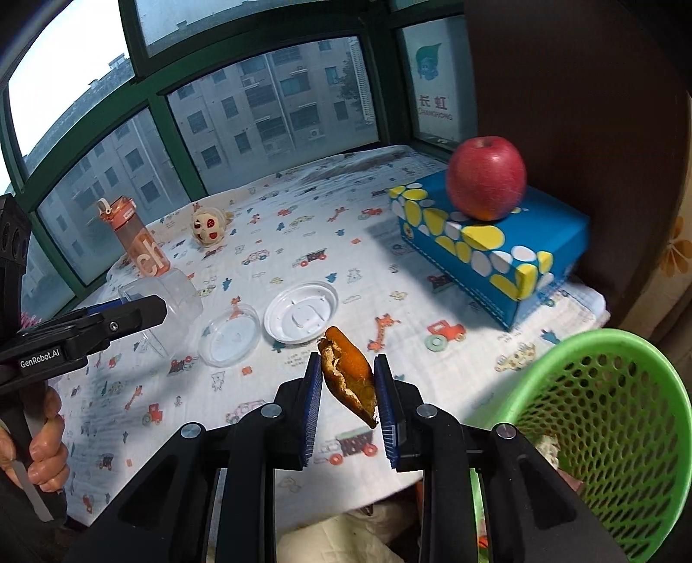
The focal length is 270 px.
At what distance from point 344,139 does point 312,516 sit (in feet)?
2.82

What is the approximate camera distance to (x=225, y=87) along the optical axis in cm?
48.5

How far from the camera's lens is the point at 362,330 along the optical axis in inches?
11.44

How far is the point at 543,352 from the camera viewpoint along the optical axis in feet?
0.67

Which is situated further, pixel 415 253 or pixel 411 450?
pixel 415 253

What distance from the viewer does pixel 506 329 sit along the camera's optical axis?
238 mm

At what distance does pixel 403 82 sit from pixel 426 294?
687 mm

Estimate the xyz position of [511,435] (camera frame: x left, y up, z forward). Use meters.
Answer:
(-0.048, -0.040, 0.058)

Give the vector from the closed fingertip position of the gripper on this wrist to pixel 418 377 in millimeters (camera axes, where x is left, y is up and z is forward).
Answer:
(-66, -39, 103)

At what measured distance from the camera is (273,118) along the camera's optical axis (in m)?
0.60

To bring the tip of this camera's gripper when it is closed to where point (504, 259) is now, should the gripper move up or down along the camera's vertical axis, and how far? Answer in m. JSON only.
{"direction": "up", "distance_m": 0.066}

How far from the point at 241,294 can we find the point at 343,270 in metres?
0.16

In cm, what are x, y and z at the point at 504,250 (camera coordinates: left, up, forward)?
(-13.8, 3.9, 19.9)

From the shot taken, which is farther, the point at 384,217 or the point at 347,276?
the point at 384,217

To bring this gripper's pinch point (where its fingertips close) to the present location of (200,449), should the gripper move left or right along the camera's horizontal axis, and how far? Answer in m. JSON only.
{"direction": "left", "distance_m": 0.040}

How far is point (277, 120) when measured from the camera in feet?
1.99

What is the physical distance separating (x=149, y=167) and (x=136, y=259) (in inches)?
12.21

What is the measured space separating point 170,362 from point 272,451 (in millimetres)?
348

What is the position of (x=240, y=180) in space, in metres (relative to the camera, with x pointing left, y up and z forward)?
(0.306, 0.334, 0.683)

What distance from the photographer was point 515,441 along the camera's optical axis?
0.181 ft

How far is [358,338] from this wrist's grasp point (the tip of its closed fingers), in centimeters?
15.6

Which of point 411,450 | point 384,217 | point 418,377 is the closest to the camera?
point 411,450

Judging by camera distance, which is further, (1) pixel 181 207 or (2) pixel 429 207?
(1) pixel 181 207

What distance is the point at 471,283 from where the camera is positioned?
0.27 metres

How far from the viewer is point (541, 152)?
227 millimetres

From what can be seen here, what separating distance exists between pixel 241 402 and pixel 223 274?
25.9 centimetres

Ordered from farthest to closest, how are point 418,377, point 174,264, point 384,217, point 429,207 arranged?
point 174,264, point 384,217, point 429,207, point 418,377
